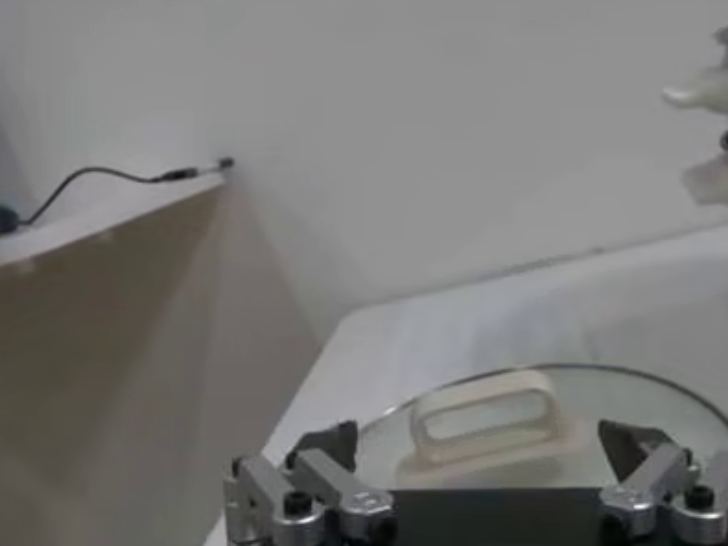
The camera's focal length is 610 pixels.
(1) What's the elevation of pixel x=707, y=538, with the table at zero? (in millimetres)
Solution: 130
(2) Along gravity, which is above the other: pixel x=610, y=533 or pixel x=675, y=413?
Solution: pixel x=610, y=533
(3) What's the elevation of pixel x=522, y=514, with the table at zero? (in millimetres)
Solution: 135
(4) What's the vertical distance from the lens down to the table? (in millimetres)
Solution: 230
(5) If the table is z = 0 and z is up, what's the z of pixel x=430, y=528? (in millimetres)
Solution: 139
